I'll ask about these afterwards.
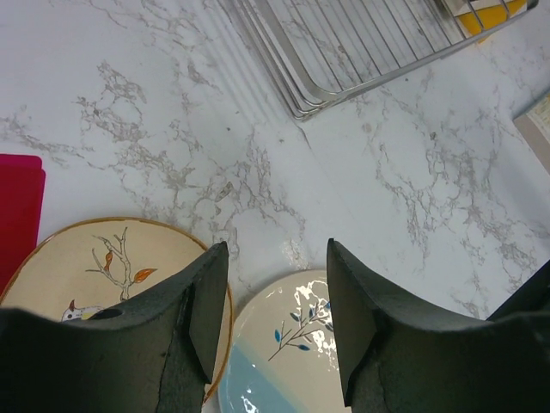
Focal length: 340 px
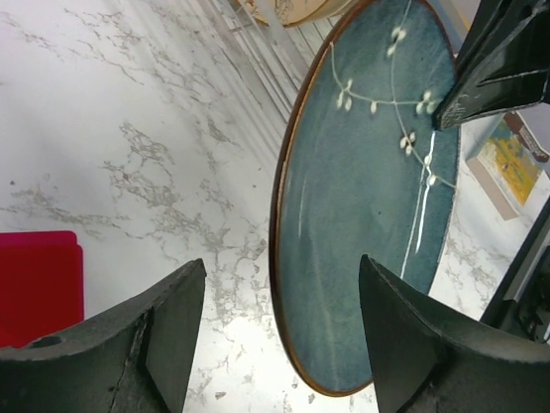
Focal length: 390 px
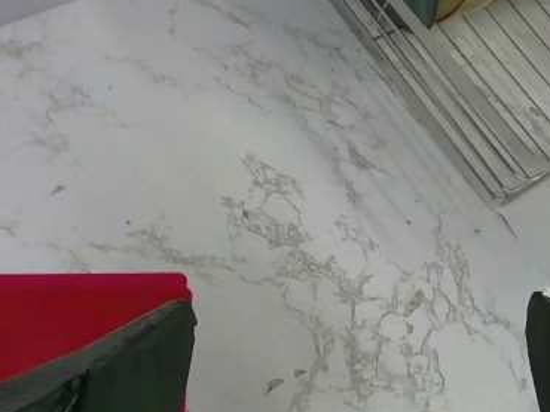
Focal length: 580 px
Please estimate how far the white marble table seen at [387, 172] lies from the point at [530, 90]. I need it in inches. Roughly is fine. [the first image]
11 in
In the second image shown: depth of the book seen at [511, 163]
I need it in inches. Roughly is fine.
27 in
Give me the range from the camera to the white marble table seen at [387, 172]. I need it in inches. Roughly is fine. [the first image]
16 in
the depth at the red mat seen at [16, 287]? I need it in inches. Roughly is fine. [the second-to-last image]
12 in
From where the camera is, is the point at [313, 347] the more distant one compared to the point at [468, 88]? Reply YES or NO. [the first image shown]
NO
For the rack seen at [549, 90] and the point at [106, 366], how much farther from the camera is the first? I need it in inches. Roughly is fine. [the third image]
18 in
